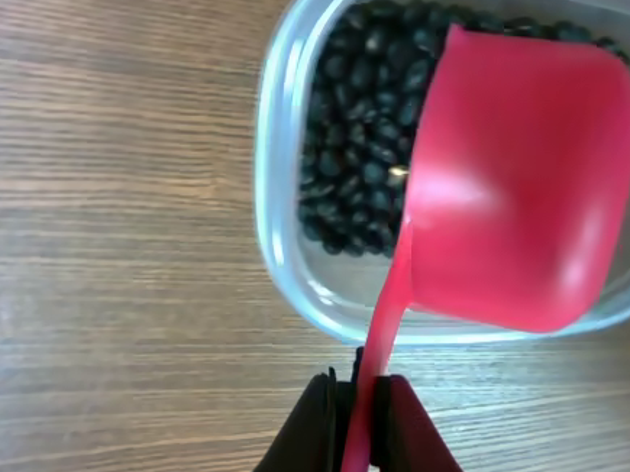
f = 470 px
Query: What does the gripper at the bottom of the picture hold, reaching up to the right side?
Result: A scoop with a long handle
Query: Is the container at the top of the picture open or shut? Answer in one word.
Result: Open
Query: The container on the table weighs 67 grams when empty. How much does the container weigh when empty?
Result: 67 grams
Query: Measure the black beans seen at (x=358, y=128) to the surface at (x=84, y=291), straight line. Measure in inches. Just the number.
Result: 5.1
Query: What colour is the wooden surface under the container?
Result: The wooden surface is brown.
